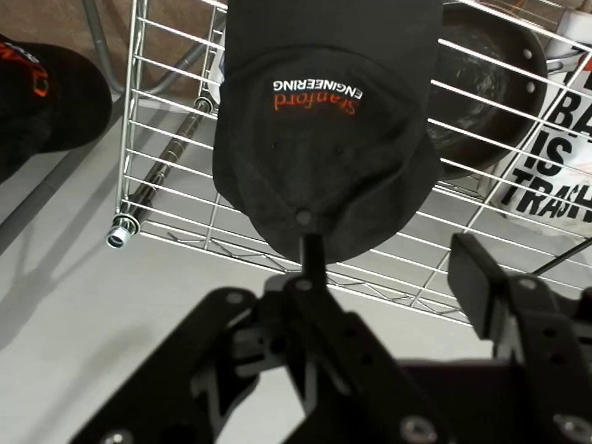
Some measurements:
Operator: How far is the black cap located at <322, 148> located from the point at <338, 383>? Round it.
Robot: 11 inches
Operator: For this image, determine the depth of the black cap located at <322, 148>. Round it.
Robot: 14 inches
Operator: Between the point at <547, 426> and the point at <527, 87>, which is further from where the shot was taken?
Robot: the point at <527, 87>
